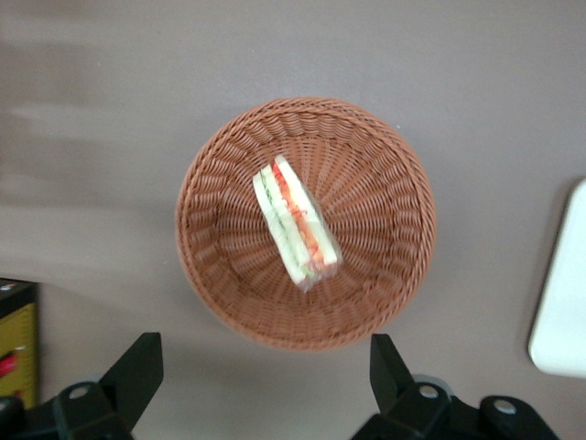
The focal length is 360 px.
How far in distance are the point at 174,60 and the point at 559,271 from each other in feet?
1.808

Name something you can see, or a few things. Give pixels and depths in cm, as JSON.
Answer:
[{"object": "basket", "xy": [220, 302], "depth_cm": 42.7}, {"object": "sandwich", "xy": [295, 224], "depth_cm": 35.2}]

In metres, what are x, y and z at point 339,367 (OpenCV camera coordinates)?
(0.061, 0.199, 0.495)

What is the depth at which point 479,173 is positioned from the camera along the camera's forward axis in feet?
1.439

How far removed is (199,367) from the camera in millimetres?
499

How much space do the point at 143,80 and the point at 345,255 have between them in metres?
0.325

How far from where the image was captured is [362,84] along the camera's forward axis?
16.57 inches

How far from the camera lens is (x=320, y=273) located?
33.4 centimetres

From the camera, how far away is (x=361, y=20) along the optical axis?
1.337 feet

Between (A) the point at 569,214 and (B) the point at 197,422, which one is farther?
(B) the point at 197,422

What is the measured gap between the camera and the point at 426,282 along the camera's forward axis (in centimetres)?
46.7

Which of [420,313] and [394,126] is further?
[420,313]

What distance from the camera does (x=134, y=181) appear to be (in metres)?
0.449

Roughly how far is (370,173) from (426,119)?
94 mm

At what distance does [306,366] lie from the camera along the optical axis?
49.6 centimetres

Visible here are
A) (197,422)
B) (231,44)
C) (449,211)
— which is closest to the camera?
(231,44)

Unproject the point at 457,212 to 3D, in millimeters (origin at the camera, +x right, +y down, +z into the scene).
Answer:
(205, -16, 449)

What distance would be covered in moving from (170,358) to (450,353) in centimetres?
38.9
